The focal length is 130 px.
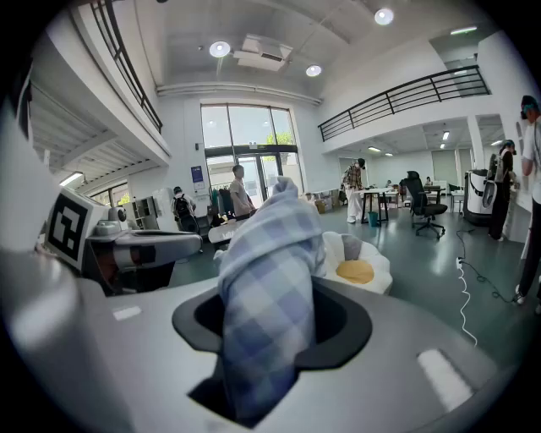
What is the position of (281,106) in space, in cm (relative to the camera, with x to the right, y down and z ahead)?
(30.0, -426.0, 415.2)

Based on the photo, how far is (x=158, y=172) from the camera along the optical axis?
8.749 ft

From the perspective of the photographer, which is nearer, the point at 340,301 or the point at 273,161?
the point at 340,301

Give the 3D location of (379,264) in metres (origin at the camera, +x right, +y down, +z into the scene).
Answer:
(0.973, 0.461, 0.920)

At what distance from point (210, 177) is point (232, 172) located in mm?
670

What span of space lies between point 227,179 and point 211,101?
2.734m

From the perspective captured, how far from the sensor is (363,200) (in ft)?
7.704

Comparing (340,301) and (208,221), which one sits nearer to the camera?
(340,301)

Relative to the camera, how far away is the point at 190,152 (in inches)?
118.60

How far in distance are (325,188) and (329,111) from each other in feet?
10.767

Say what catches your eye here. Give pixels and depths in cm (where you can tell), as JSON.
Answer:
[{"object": "seat", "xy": [377, 262], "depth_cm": 94.8}, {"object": "cloth", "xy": [269, 287]}]

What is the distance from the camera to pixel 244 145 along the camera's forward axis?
3853 mm

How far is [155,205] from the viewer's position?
2476mm

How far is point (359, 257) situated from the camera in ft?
3.779

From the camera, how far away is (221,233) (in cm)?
120.0

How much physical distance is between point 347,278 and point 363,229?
1.752 m

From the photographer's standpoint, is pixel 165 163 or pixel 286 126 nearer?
pixel 165 163

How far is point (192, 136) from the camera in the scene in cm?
297.6
